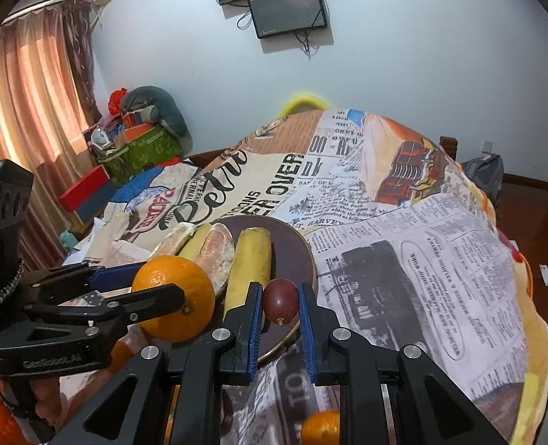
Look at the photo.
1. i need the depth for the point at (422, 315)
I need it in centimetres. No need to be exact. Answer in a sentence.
The camera sees the point at (422, 315) at a depth of 16cm.
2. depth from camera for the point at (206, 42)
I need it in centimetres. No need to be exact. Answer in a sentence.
From the lens, the point at (206, 42) is about 112cm away.
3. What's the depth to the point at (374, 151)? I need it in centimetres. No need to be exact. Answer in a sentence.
The point at (374, 151) lies at roughly 43cm from the camera.
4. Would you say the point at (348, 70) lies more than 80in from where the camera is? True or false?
false
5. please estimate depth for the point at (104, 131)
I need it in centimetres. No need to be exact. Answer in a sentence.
The point at (104, 131) sits 140cm from the camera.
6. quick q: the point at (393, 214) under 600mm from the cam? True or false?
true
